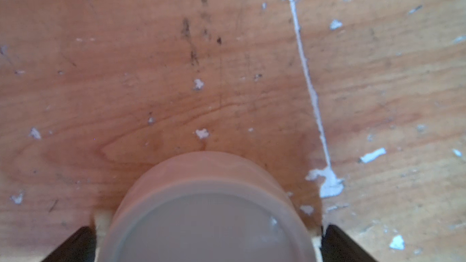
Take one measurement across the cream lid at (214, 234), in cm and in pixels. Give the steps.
Real size: about 6.8 cm
Endpoints: (105, 234), (308, 234)
Size in the image = 308 - 105 = 203 px
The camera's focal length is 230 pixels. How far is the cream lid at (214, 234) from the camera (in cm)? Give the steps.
Distance = focal length * real size / size in the image = 230 * 6.8 / 203 = 7.7 cm
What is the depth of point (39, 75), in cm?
8.3
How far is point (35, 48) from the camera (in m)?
0.081
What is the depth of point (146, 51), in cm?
8.3
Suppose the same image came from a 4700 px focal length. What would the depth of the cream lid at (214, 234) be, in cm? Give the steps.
Distance = focal length * real size / size in the image = 4700 * 6.8 / 203 = 157.4 cm
